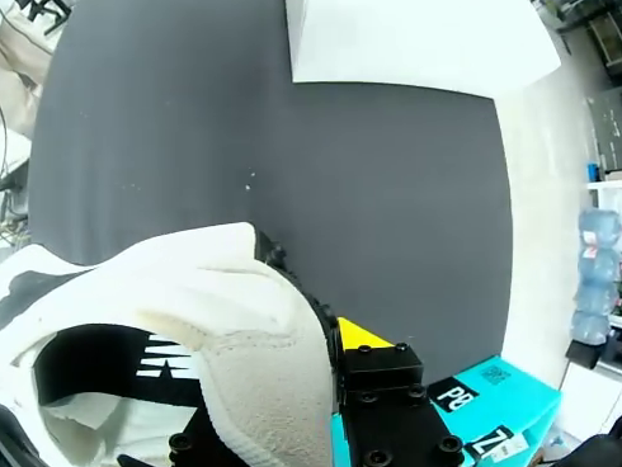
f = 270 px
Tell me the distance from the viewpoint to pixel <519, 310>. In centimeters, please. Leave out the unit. 33.2
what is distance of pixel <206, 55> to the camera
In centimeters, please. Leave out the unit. 25.0
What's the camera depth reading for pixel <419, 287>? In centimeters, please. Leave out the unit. 30.0
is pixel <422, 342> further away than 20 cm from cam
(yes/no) yes
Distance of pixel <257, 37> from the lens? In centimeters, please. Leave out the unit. 25.6
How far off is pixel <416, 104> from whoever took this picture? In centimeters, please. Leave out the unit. 28.7
